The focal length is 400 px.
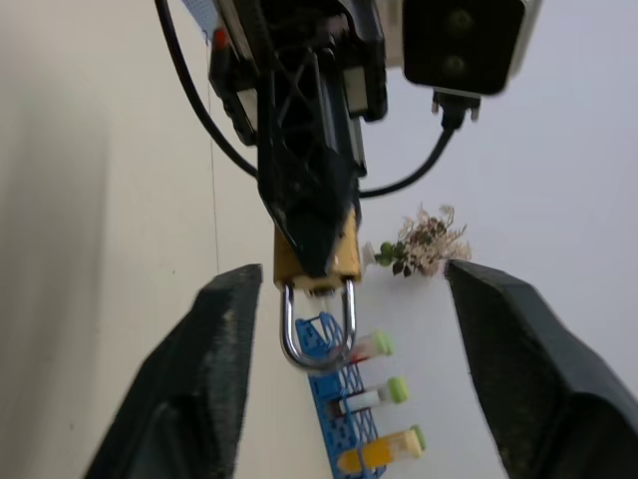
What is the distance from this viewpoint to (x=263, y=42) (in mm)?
118

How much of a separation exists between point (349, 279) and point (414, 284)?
2.353ft

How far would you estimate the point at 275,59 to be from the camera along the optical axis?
11.7cm

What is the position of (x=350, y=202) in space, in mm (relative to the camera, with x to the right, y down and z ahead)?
(10, -10, 110)

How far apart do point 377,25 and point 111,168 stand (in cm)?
27.4

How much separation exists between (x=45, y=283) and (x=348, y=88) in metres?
0.207

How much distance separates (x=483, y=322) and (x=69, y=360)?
231mm

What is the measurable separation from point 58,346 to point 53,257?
0.055 m

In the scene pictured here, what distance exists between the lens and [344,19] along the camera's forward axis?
0.121 metres

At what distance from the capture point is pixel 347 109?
13.1 cm

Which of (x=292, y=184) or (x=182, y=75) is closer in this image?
(x=292, y=184)

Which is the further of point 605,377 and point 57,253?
point 57,253

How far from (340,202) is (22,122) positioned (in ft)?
0.846

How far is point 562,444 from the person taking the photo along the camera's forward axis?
0.064 m

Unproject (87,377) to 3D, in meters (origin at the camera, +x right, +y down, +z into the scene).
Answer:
(-0.134, 0.083, 0.228)

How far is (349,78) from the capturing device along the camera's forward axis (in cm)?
13.0

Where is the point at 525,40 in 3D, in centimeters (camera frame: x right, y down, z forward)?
(7.5, -6.9, 13.7)

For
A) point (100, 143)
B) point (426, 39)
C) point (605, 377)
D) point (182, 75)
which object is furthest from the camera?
point (100, 143)

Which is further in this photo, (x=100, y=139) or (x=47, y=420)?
(x=100, y=139)

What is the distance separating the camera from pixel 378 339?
2.011ft

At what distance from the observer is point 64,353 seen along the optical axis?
0.220 m

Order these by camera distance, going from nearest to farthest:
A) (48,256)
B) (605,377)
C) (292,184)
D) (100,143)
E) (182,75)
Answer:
(605,377), (292,184), (182,75), (48,256), (100,143)

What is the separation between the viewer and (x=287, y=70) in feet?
0.383
